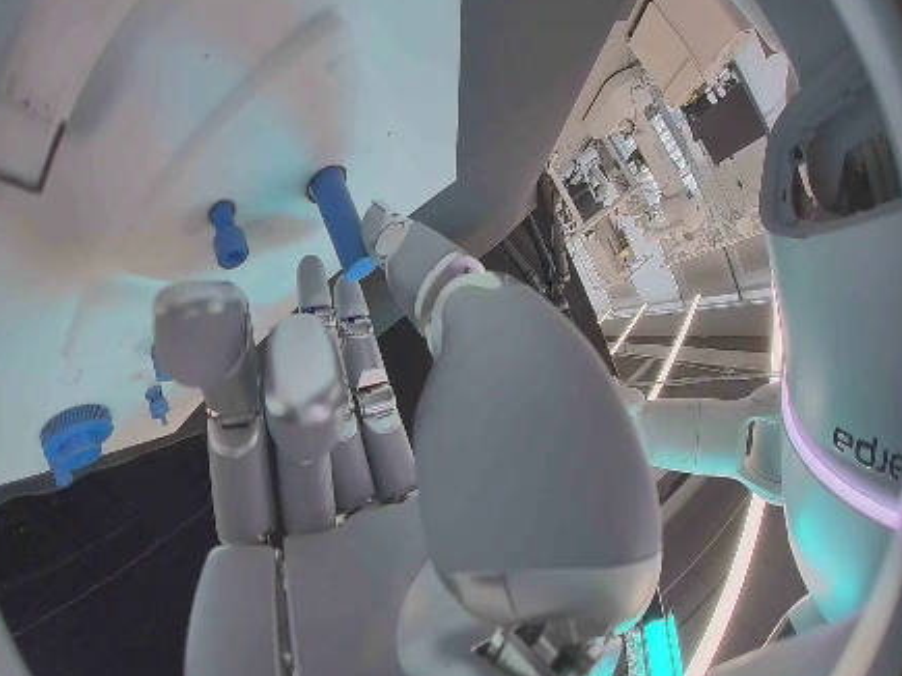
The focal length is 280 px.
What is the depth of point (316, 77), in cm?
8.0
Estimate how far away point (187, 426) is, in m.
0.275
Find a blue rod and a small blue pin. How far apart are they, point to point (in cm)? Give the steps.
Blue rod: pixel (339, 224), depth ≈ 11.4 cm
Small blue pin: pixel (222, 235), depth ≈ 8.7 cm
Gap in the image plane ≈ 4.1 cm
Depth gap = 11.4 − 8.7 = 2.7 cm
Total distance = √(gap in the image plane² + depth gap²) = √(4.1² + 2.7²) = 4.9 cm
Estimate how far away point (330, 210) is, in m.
0.115
